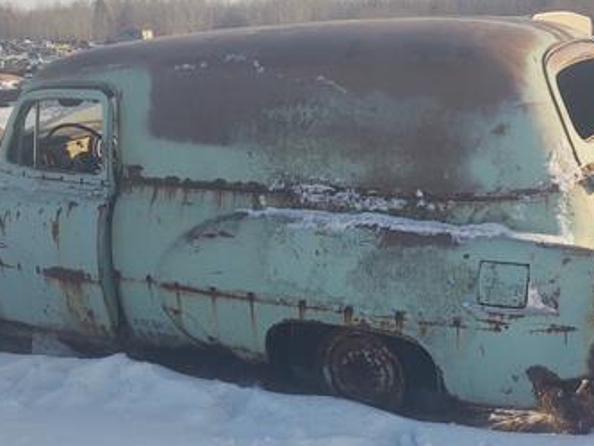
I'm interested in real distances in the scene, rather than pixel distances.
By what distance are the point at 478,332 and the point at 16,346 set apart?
10.5ft

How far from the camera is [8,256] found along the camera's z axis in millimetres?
4886

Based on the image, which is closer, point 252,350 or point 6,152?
point 252,350

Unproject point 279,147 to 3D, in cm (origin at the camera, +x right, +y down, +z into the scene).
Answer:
(-9, -37, 407)

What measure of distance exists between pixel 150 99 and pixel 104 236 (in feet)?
2.52

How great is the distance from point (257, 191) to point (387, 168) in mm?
660

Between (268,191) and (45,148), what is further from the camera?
(45,148)

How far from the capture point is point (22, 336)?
5.21 meters

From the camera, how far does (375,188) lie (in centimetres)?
388

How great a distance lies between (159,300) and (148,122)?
0.94 m

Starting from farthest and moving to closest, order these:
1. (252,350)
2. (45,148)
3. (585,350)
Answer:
(45,148) > (252,350) > (585,350)

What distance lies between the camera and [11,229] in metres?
4.84

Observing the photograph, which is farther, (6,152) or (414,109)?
(6,152)

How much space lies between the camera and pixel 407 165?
3823 mm

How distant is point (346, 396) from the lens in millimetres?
4179

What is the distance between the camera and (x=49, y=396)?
4194 mm

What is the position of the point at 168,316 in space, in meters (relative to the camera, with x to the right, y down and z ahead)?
(-0.68, 0.50, 4.39)

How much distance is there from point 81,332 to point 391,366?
186 cm

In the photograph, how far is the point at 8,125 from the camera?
510 centimetres

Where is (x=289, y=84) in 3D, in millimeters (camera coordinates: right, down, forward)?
(-34, -671, 4101)

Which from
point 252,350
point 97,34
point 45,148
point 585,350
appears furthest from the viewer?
point 97,34

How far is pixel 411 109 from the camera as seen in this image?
3.84 m

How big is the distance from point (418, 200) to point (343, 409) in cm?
105
